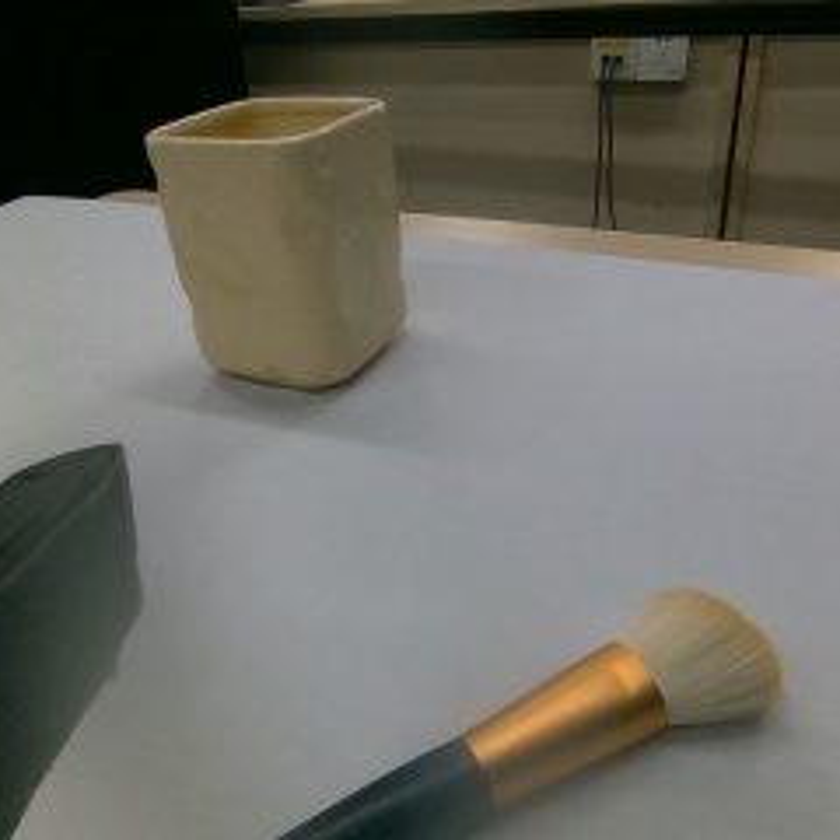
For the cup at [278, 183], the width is 0.095 metres.
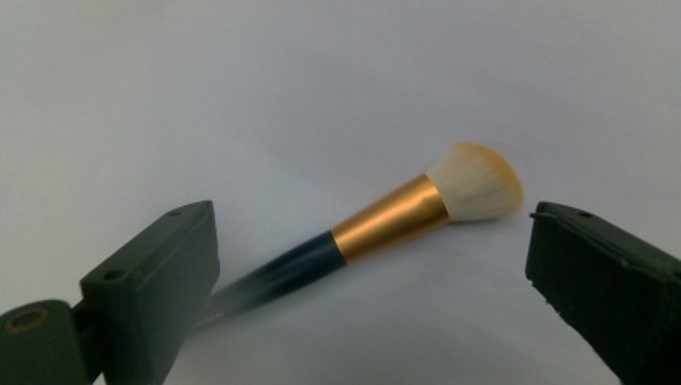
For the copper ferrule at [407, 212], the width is 0.019 metres.
